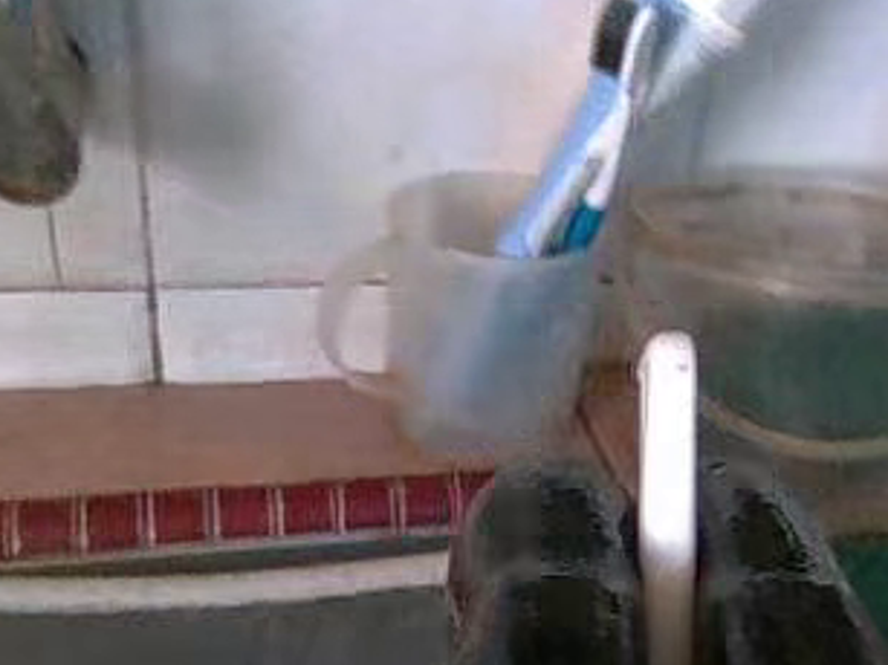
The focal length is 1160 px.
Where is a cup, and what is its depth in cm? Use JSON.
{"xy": [487, 328], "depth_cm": 36.0}
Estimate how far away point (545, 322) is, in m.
0.361
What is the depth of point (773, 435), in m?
0.340
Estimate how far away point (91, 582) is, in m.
0.333
